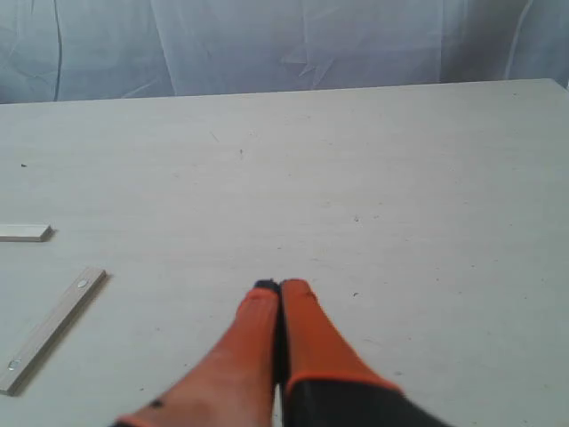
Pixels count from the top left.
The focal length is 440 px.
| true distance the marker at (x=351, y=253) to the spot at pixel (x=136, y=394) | Not in the image |
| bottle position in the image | Not in this picture |
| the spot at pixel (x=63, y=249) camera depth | 16in |
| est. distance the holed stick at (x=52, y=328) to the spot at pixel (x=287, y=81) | 22in |
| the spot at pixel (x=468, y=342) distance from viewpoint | 12in |
